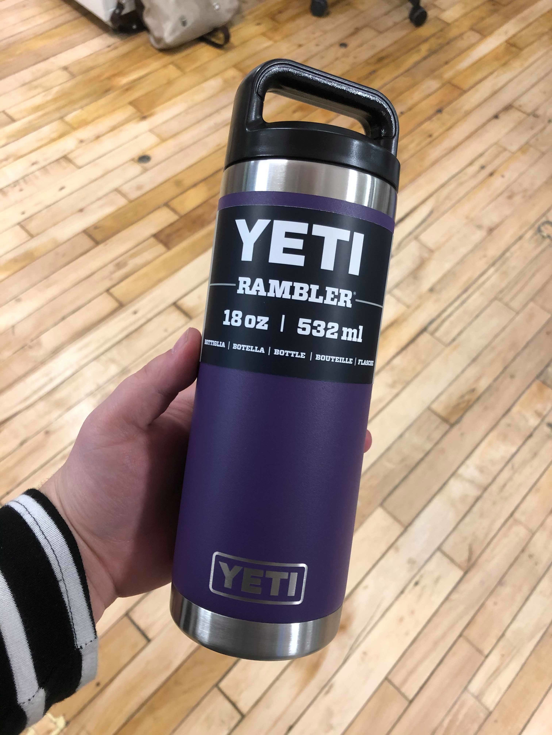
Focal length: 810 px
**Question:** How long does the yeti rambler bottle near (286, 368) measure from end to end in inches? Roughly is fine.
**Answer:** About 10 inches

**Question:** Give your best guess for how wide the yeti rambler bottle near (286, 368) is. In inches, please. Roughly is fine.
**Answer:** About 3 inches

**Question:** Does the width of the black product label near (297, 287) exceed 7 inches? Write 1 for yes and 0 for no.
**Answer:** 0

